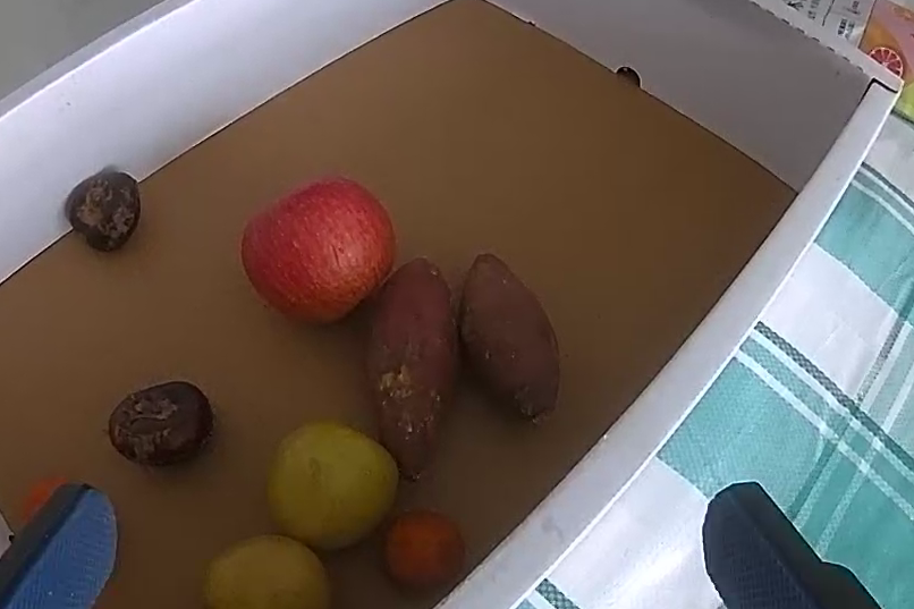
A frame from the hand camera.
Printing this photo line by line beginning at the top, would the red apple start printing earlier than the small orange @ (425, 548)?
yes
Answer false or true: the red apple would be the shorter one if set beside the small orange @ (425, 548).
false
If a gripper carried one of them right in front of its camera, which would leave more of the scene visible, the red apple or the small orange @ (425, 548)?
the small orange
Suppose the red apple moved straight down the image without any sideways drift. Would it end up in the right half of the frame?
no
